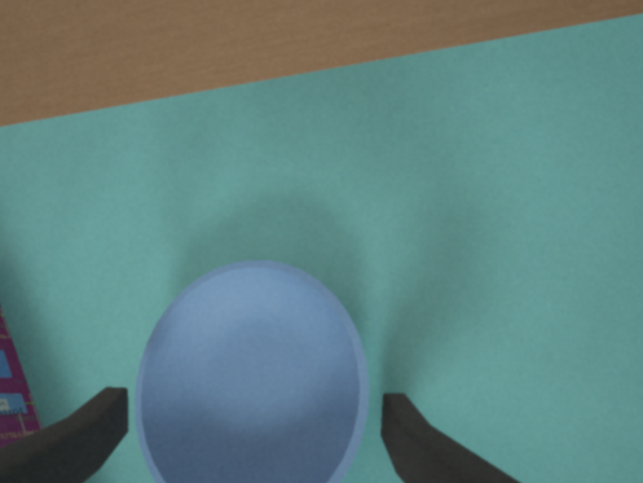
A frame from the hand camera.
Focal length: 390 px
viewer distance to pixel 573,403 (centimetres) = 13
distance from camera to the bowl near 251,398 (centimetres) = 15
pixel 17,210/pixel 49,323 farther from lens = pixel 17,210
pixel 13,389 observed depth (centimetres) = 18
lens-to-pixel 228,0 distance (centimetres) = 178
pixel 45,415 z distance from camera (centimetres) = 18
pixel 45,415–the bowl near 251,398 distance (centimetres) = 11
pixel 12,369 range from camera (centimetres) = 19
